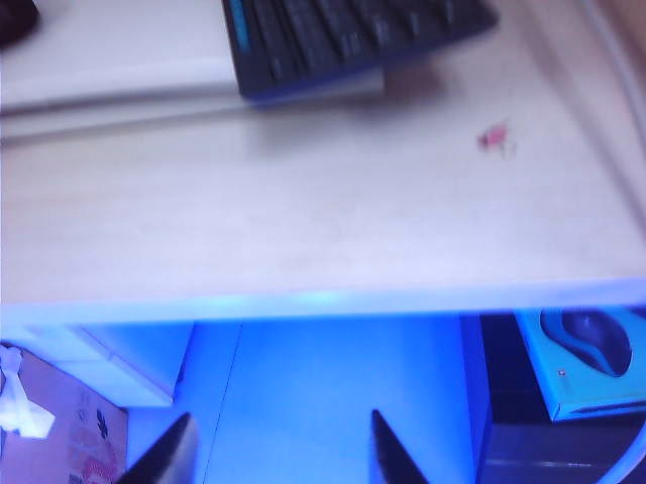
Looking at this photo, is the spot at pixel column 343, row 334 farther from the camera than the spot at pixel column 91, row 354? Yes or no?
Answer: Yes
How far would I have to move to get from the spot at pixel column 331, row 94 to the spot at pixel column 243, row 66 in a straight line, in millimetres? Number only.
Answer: 91
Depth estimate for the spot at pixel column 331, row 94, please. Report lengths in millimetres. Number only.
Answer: 335
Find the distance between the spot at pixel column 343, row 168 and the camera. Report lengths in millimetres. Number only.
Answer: 297
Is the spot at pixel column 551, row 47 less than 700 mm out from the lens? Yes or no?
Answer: Yes
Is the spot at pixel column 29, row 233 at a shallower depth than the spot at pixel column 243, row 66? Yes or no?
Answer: No
